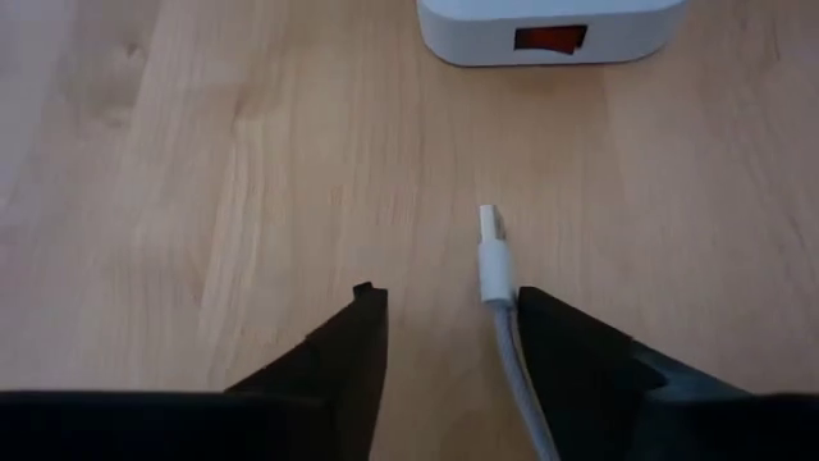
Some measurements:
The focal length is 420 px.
Question: The red switch: how far in front of the fingers, along the direction the hand points, in m? Tell me briefly.
Answer: Roughly 0.051 m ahead of the tips.

Question: For alignment with the red switch, what lateral step should the arm take, in m? Tell me briefly.
Answer: About 0.035 m right.

Question: Robot, how far up or down in your own frame do you need to shift to line up with the red switch, in m? Tell me briefly.
Answer: Nudge it 0.070 m up.

